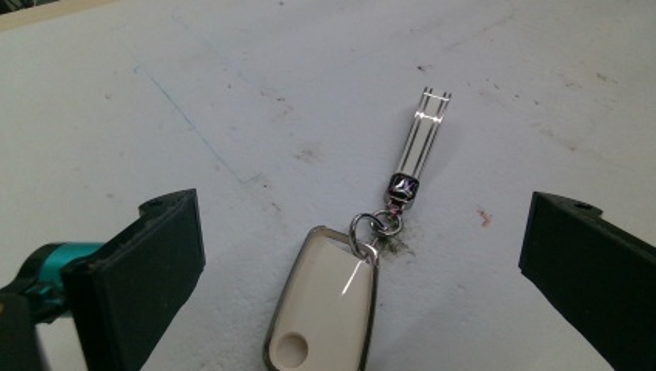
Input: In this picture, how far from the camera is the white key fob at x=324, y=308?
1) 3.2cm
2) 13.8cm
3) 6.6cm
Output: 2
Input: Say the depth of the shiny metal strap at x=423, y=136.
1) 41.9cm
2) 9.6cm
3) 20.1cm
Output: 3
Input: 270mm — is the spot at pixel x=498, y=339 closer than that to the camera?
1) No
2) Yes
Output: 2
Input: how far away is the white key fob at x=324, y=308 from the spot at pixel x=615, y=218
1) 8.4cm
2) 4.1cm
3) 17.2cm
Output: 3
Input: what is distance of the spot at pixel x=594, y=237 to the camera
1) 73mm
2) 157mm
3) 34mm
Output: 1
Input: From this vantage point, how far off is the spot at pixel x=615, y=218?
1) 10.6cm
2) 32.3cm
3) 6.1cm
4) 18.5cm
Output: 4
